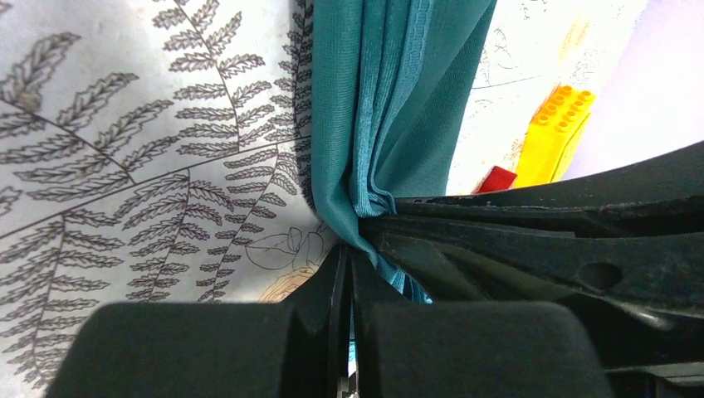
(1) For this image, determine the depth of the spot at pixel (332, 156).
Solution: about 4.1 inches
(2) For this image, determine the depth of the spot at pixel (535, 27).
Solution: about 8.2 inches
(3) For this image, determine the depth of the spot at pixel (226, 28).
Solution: about 2.8 inches
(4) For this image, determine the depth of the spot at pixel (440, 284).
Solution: about 4.9 inches
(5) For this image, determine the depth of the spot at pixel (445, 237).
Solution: about 4.4 inches
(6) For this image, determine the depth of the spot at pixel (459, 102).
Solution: about 5.5 inches
